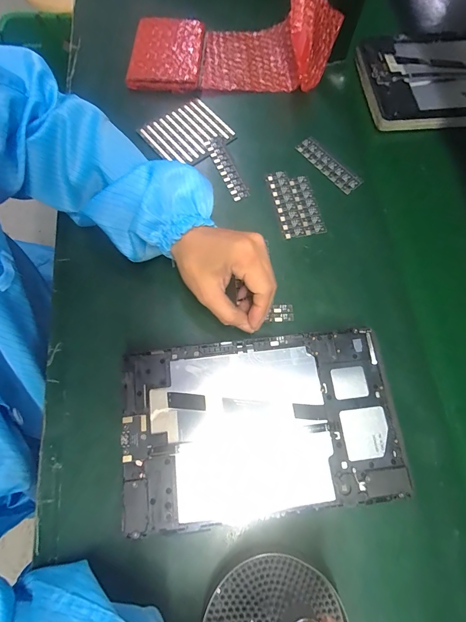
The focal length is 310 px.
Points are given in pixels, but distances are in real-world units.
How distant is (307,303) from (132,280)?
194 mm

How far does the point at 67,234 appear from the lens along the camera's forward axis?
1.152ft

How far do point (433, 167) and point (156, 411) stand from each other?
459 millimetres

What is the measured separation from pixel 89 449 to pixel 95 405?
0.039 m

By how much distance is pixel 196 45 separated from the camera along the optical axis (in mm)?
434

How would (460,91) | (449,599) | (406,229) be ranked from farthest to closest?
(460,91), (406,229), (449,599)

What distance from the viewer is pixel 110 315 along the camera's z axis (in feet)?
1.100

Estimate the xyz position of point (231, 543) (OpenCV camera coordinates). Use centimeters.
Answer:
(-0.1, 20.1, 26.7)

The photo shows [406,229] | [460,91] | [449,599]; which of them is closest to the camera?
[449,599]

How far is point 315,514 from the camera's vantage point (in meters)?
0.275

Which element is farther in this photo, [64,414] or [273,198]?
[273,198]

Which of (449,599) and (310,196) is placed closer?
(449,599)

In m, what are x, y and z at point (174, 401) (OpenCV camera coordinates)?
(-0.053, 0.082, 0.278)

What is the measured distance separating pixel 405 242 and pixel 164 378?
12.53 inches

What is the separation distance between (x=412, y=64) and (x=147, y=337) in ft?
1.678

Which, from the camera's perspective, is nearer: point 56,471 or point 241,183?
point 56,471

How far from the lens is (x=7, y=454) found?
264mm

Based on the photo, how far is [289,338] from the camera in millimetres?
298

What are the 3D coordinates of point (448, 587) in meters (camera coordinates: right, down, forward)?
(0.185, 0.237, 0.264)

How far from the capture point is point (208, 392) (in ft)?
0.921

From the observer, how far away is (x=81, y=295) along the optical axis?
0.336 m

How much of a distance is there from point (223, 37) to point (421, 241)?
408 millimetres

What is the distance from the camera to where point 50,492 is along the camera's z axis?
0.900 ft
